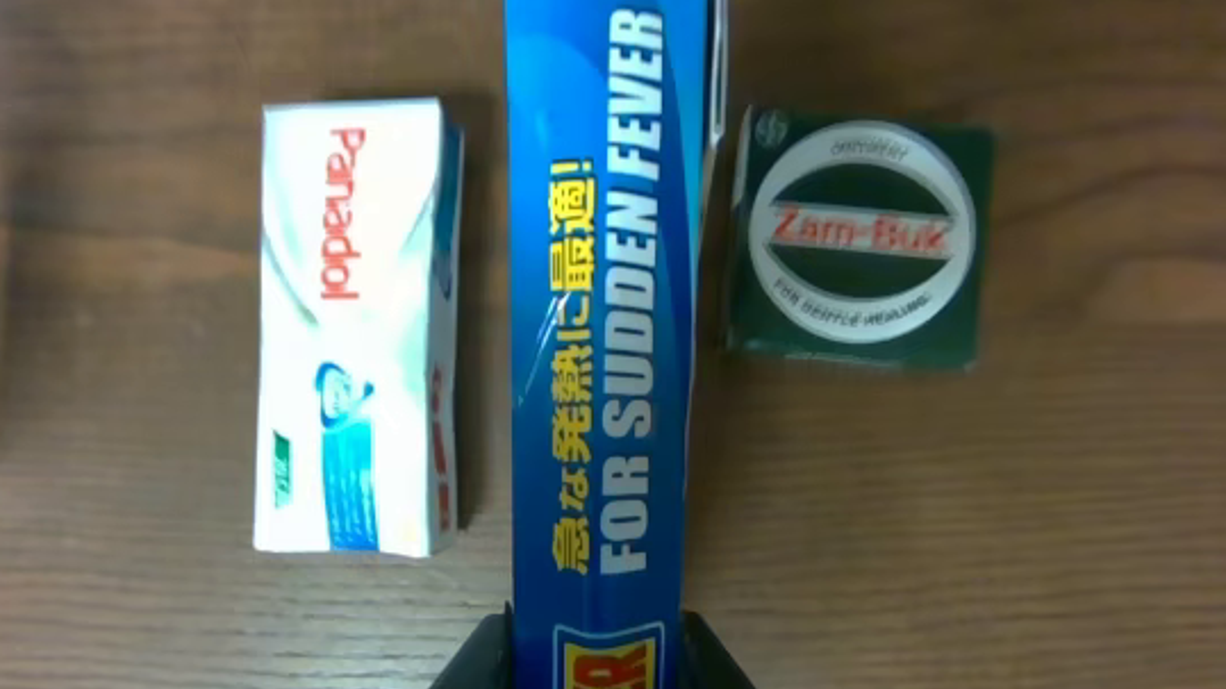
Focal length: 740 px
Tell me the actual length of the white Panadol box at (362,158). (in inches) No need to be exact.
~5 inches
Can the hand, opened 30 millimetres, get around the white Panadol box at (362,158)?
nope
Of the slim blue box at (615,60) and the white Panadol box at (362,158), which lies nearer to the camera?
the slim blue box
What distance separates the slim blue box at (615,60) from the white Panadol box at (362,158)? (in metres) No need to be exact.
~0.14 metres
